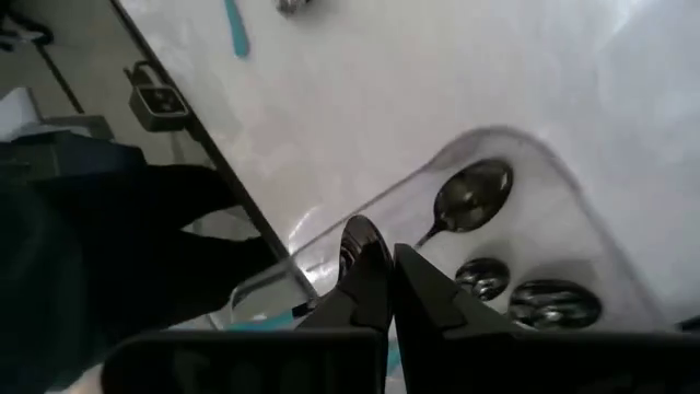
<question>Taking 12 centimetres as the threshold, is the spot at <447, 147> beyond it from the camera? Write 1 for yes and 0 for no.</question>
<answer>1</answer>
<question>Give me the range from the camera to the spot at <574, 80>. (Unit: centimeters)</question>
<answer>22.4 centimetres</answer>
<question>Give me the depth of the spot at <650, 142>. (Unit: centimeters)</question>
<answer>21.1 centimetres</answer>
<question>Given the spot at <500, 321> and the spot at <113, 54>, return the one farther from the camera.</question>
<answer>The spot at <113, 54></answer>
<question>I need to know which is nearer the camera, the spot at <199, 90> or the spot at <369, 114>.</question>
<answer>The spot at <369, 114></answer>
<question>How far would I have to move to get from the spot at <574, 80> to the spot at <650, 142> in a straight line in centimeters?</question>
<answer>5.8 centimetres</answer>
